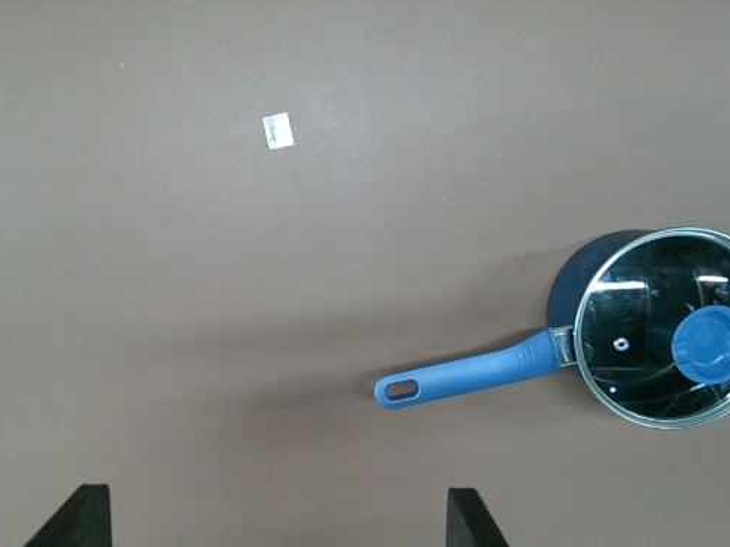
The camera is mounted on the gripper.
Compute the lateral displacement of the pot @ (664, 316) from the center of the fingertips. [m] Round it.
0.30m right

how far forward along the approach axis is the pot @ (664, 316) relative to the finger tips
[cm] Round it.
About 31cm

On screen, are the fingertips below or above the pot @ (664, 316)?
Below

